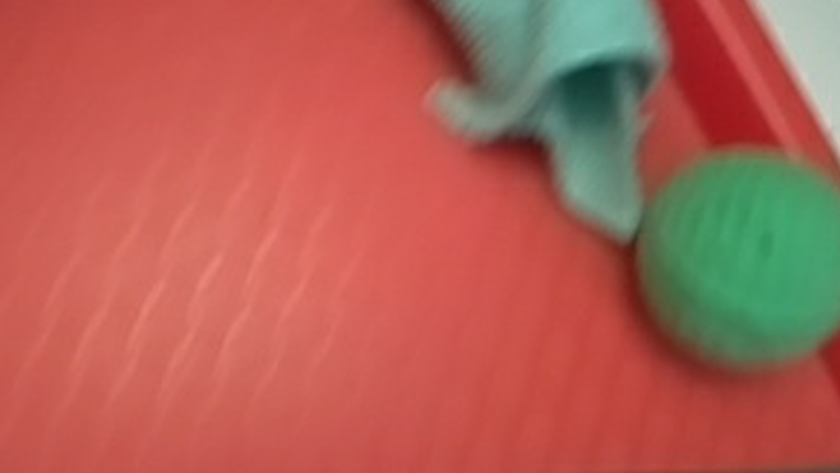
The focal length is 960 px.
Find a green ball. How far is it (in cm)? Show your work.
Pixel: (749, 243)
Opposite edges: (750, 151), (750, 367)
Span in pixels = 367 − 151 = 216 px
True span ≈ 4.1 cm
Distance = focal length × true span ÷ span in pixels = 960 × 4.1 ÷ 216 = 18.2 cm
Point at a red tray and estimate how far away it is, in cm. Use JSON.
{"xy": [30, 200], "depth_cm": 17.8}
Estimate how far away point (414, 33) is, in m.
0.20
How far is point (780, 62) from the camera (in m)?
0.19
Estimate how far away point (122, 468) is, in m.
0.17
